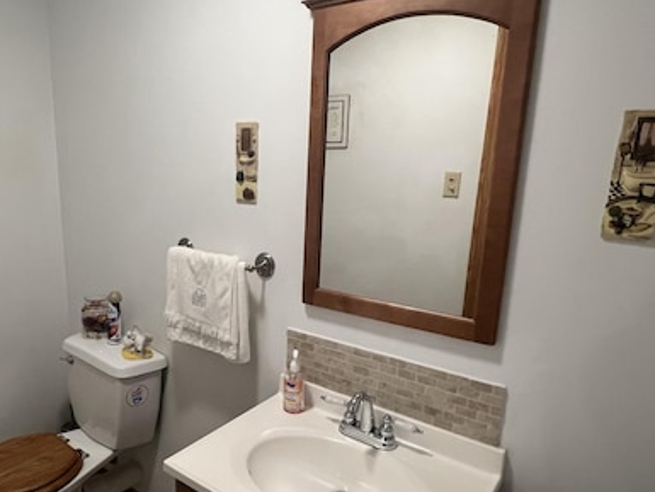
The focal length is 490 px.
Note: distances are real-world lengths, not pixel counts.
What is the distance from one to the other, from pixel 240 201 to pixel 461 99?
692 mm

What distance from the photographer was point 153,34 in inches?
63.4

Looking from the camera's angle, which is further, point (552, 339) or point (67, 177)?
point (67, 177)

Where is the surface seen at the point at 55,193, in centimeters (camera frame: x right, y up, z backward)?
(-121, 23, -201)

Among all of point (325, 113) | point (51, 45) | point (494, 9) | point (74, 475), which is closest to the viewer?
point (494, 9)

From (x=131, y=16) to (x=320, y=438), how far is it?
4.97ft

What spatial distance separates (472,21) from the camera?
3.68 feet

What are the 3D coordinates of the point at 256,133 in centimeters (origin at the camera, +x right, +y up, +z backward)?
(-22, 33, -143)

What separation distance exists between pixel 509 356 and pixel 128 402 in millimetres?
1304

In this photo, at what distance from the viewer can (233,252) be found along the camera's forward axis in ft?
5.07

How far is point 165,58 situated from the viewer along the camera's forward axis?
1.59 metres

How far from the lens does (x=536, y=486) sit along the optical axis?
116 cm

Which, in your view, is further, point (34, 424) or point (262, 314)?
point (34, 424)

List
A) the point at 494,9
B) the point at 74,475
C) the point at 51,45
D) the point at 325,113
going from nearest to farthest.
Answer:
the point at 494,9, the point at 325,113, the point at 74,475, the point at 51,45

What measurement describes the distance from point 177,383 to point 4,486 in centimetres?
65

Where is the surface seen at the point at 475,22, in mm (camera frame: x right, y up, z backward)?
(304, 472, -1119)

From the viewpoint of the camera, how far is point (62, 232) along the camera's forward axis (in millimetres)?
2055

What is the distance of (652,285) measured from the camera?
102cm

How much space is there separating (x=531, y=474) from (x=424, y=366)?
325 millimetres

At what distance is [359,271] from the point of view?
132 cm

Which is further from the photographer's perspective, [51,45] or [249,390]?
[51,45]

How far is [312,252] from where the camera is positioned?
4.49 feet

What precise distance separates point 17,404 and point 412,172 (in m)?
1.94
